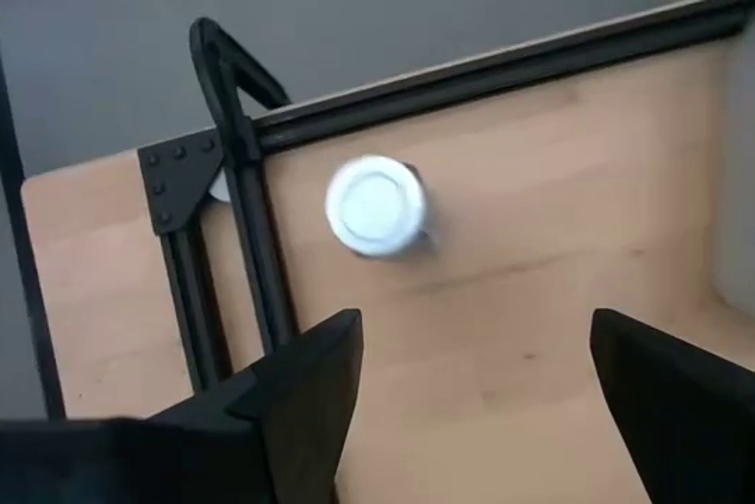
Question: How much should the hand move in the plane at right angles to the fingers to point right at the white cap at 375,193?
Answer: Shift 36 millimeters to the left and 13 millimeters up.

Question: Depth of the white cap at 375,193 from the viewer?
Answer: 201 millimeters from the camera.

